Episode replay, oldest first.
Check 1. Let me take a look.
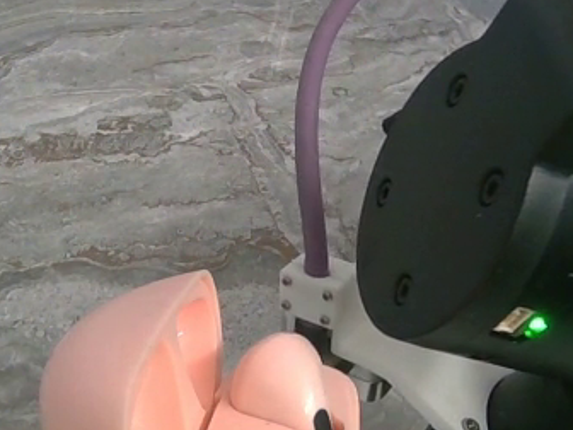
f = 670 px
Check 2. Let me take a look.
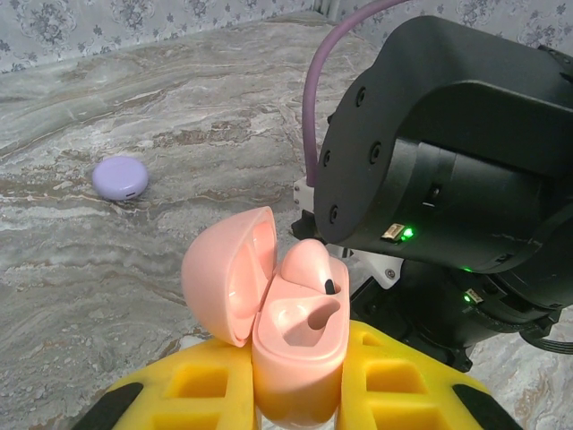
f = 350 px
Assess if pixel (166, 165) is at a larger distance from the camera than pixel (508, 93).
yes
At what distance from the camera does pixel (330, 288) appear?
about 8.6 cm
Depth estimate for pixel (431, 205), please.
about 9.5 cm
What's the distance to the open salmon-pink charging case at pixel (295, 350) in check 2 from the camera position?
about 6.9 cm
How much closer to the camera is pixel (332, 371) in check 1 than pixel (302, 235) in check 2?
12.7 cm
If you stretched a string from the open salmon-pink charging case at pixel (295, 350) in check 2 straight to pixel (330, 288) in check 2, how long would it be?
about 2.1 cm
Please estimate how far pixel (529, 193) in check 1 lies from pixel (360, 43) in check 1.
about 50.1 cm
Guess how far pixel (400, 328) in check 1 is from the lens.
about 12.5 cm
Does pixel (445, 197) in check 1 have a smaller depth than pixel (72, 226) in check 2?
yes
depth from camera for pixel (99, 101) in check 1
about 45.2 cm
